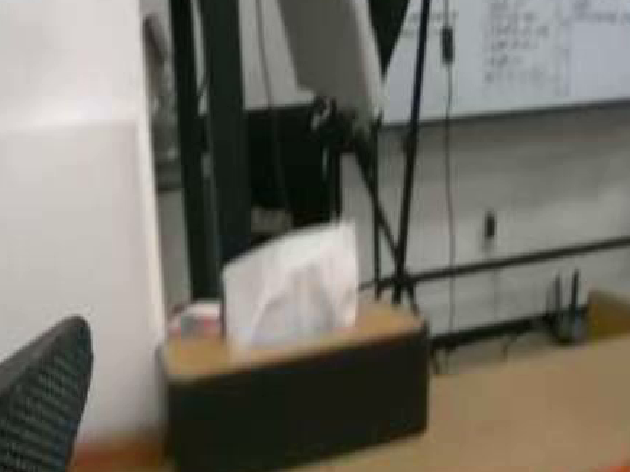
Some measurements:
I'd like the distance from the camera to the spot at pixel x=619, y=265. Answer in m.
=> About 3.17 m
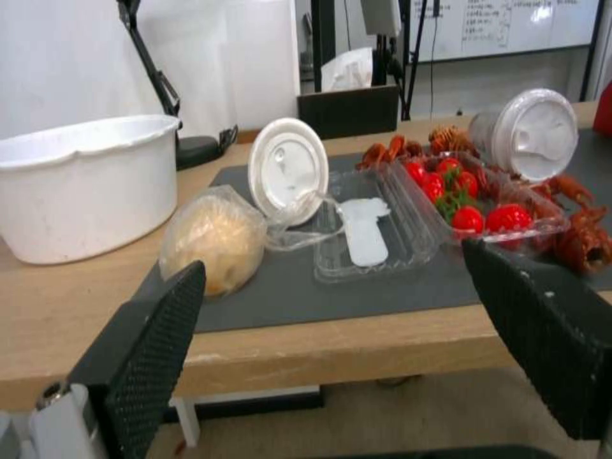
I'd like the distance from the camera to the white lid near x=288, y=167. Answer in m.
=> About 0.34 m
